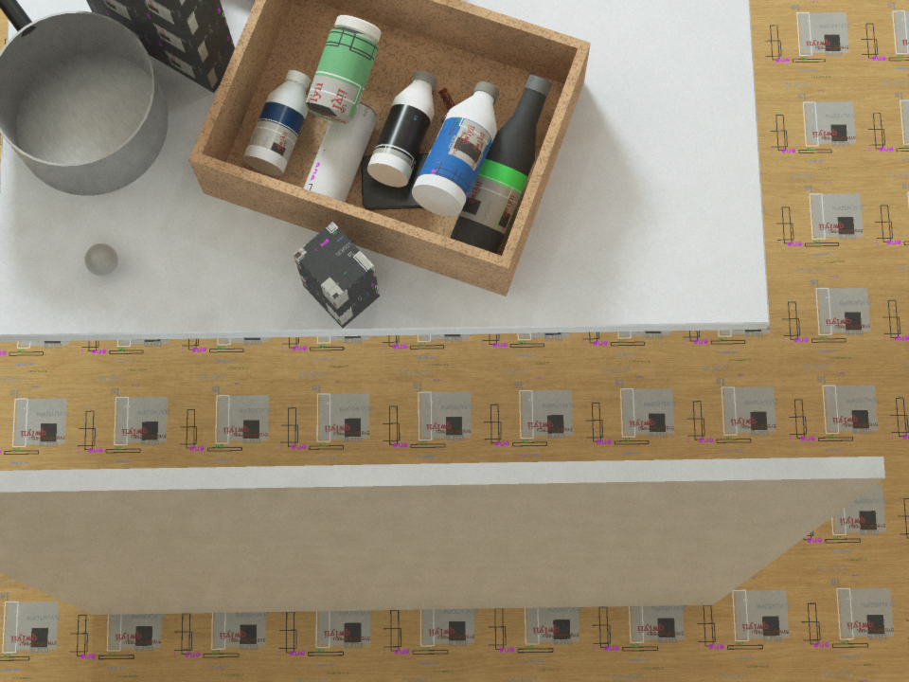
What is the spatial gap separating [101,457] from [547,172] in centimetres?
103.1

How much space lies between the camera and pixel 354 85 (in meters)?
2.084

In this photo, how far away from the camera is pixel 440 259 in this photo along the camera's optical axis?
207.4 centimetres

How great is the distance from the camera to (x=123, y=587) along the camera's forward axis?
236.4cm

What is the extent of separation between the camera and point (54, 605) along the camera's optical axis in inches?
107.29

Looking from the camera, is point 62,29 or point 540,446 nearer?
point 62,29

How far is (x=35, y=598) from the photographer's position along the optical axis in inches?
107.42

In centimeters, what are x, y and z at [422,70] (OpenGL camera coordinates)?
(-4.0, 34.3, -220.2)

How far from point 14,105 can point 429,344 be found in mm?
879

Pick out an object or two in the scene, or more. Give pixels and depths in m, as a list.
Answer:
- bottle [278, 126]: 2.129 m

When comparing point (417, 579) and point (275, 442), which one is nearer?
point (417, 579)

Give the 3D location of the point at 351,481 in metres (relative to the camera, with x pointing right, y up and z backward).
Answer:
(-0.094, -0.129, -1.596)

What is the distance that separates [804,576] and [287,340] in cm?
90.7

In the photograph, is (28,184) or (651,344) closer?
(28,184)

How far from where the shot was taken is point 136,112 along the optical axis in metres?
2.190

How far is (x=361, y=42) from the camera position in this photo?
2.081 meters

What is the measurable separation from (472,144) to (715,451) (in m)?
0.928

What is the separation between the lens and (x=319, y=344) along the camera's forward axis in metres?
2.827
